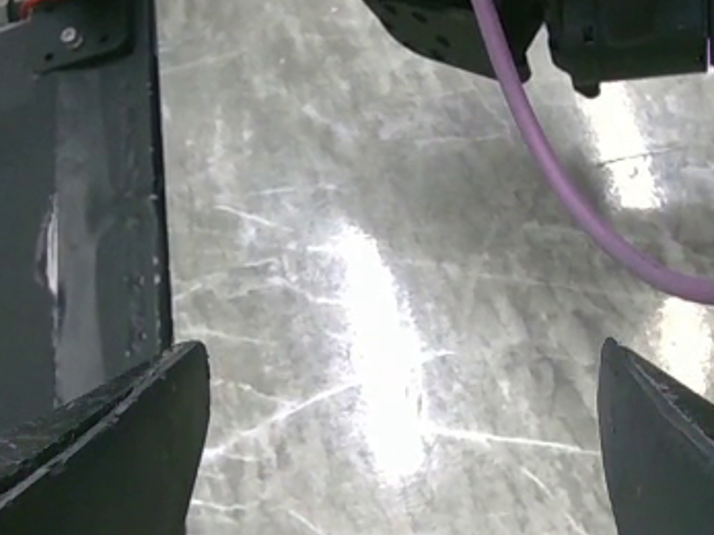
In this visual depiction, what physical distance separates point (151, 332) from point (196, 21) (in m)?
0.205

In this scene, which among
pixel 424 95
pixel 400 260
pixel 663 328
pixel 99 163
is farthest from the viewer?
pixel 99 163

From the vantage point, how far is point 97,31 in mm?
529

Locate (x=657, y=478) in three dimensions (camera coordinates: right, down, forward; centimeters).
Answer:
(4.0, 2.8, 10.5)

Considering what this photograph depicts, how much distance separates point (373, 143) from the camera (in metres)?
0.448

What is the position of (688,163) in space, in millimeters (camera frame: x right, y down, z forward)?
(163, -51, 386)

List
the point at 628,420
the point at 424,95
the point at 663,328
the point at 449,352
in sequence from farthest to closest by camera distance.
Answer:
the point at 424,95 → the point at 449,352 → the point at 663,328 → the point at 628,420

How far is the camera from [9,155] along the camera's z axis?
1.726ft

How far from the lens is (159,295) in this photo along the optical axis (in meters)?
0.458

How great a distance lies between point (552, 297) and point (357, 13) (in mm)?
215

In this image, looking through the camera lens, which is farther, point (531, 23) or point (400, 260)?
point (400, 260)

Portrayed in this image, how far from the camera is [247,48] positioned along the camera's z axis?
1.645 ft

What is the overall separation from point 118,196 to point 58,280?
5.9cm

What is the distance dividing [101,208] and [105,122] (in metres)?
0.060

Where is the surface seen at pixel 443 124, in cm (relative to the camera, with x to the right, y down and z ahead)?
(4.7, -7.8, 43.9)

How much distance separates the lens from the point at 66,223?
49.3 cm

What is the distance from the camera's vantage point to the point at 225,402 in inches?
16.65

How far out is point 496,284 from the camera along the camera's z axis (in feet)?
1.303

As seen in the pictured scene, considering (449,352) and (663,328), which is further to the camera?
(449,352)

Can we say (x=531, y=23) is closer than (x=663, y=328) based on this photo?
Yes

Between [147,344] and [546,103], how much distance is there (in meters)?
0.250

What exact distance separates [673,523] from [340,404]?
31.1 cm

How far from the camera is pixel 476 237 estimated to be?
1.343 feet
